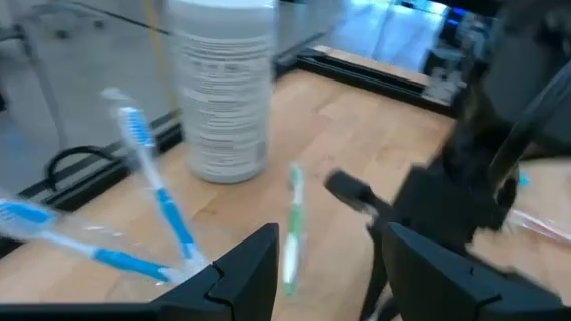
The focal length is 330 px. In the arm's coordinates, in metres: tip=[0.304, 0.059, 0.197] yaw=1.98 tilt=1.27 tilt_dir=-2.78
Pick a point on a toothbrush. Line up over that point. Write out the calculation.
Toothbrush: at (18, 219)
Spot straight below the gripper: below the picture
Gap right in the picture: about -0.147 m
Gap up in the picture: about 0.042 m
Picture right, in the arm's axes = (cos(yaw), sin(yaw)) = (cos(1.98), sin(1.98)) = (-0.398, 0.917)
Picture up, in the arm's axes = (-sin(yaw), cos(yaw)) = (-0.917, -0.398)
Move = gap right * picture right + gap up * picture up = -0.147 * (-0.398, 0.917) + 0.042 * (-0.917, -0.398) = (0.020, -0.152) m
Goal = tip + move = (0.304, 0.059) + (0.020, -0.152) = (0.324, -0.093) m
Distance to move = sqrt(0.020^2 + (-0.152)^2) = 0.153 m
Lined up to begin with (within 0.02 m)? 0.153 >= 0.02, so no
